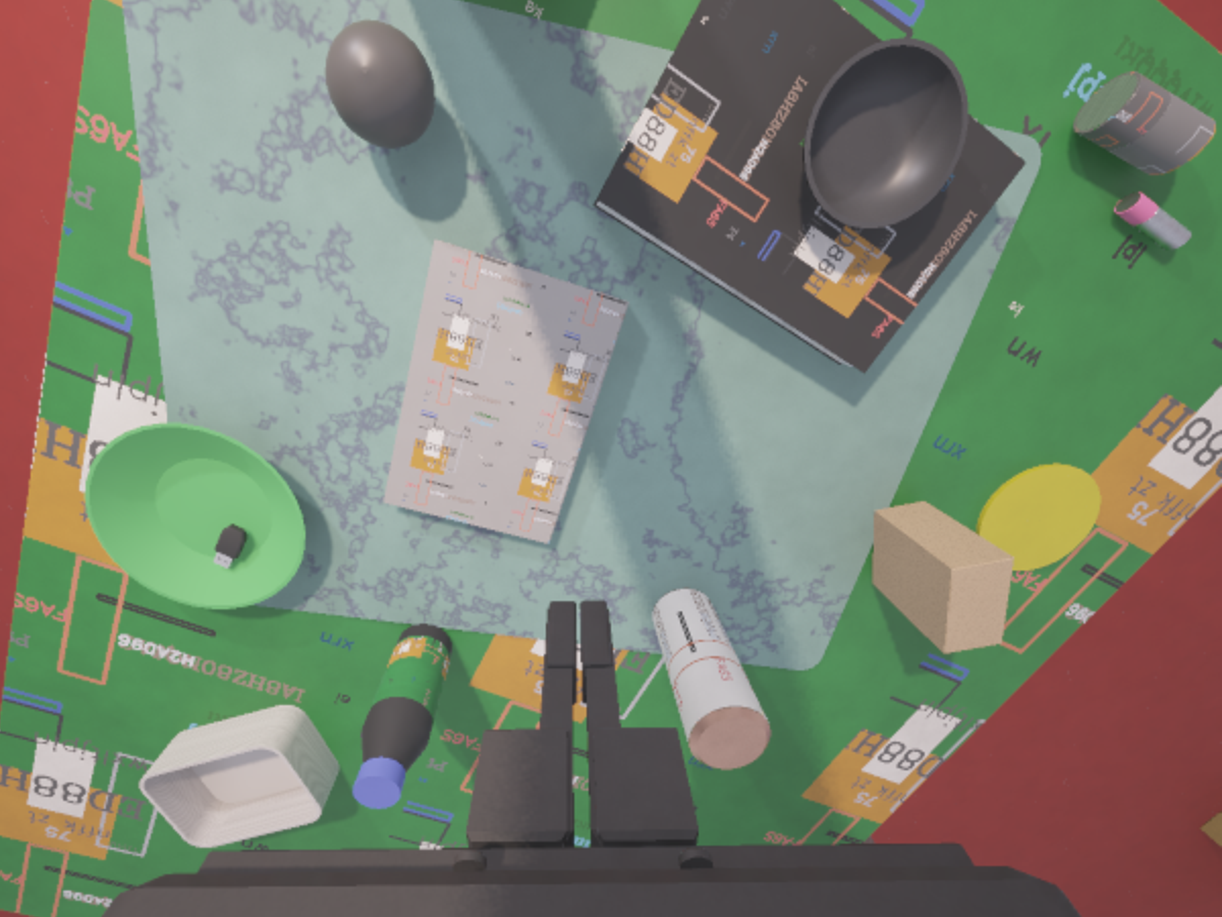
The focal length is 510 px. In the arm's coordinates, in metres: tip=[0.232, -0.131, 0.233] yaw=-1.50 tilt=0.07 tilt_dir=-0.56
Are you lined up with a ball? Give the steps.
Ball: at (379, 84)
Going straight down, the gripper lands at: (561, 401)
Error right in the picture ≈ -0.088 m
Error up in the picture ≈ 0.178 m
Picture right, in the arm's axes = (cos(yaw), sin(yaw)) = (cos(-1.50), sin(-1.50)) = (0.071, -0.997)
Picture up, in the arm's axes = (-sin(yaw), cos(yaw)) = (0.997, 0.071)
Move = error right × picture right + error up × picture up = -0.088 × (0.071, -0.997) + 0.178 × (0.997, 0.071) = (0.171, 0.100) m
Goal = tip + move = (0.232, -0.131) + (0.171, 0.100) = (0.403, -0.031) m
Length of the move = √(0.171² + 0.100²) = 0.198 m
Lined up (within 0.02 m)? 0.198 ≥ 0.02, so no
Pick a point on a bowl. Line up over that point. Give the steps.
Bowl: at (884, 133)
Going straight down, the gripper lands at: (561, 401)
Error right in the picture ≈ 0.189 m
Error up in the picture ≈ 0.157 m
Picture right, in the arm's axes = (cos(yaw), sin(yaw)) = (cos(-1.50), sin(-1.50)) = (0.071, -0.997)
Picture up, in the arm's axes = (-sin(yaw), cos(yaw)) = (0.997, 0.071)
Move = error right × picture right + error up × picture up = 0.189 × (0.071, -0.997) + 0.157 × (0.997, 0.071) = (0.170, -0.177) m
Goal = tip + move = (0.232, -0.131) + (0.170, -0.177) = (0.402, -0.308) m
Length of the move = √(0.170² + (-0.177)²) = 0.245 m
Already lined up (within 0.02 m)? 0.245 ≥ 0.02, so no
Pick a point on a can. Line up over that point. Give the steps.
Can: at (709, 683)
Going straight down, the gripper lands at: (561, 401)
Error right in the picture ≈ 0.092 m
Error up in the picture ≈ -0.171 m
Picture right, in the arm's axes = (cos(yaw), sin(yaw)) = (cos(-1.50), sin(-1.50)) = (0.071, -0.997)
Picture up, in the arm's axes = (-sin(yaw), cos(yaw)) = (0.997, 0.071)
Move = error right × picture right + error up × picture up = 0.092 × (0.071, -0.997) + (-0.171) × (0.997, 0.071) = (-0.164, -0.104) m
Goal = tip + move = (0.232, -0.131) + (-0.164, -0.104) = (0.068, -0.235) m
Length of the move = √((-0.164)² + (-0.104)²) = 0.194 m
Already lined up (within 0.02 m)? 0.194 ≥ 0.02, so no
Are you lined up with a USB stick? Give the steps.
USB stick: at (229, 545)
Going straight down, the gripper lands at: (561, 401)
Error right in the picture ≈ -0.261 m
Error up in the picture ≈ -0.106 m
Picture right, in the arm's axes = (cos(yaw), sin(yaw)) = (cos(-1.50), sin(-1.50)) = (0.071, -0.997)
Picture up, in the arm's axes = (-sin(yaw), cos(yaw)) = (0.997, 0.071)
Move = error right × picture right + error up × picture up = -0.261 × (0.071, -0.997) + (-0.106) × (0.997, 0.071) = (-0.124, 0.253) m
Goal = tip + move = (0.232, -0.131) + (-0.124, 0.253) = (0.108, 0.122) m
Length of the move = √((-0.124)² + 0.253²) = 0.282 m
Lined up (within 0.02 m)? 0.282 ≥ 0.02, so no
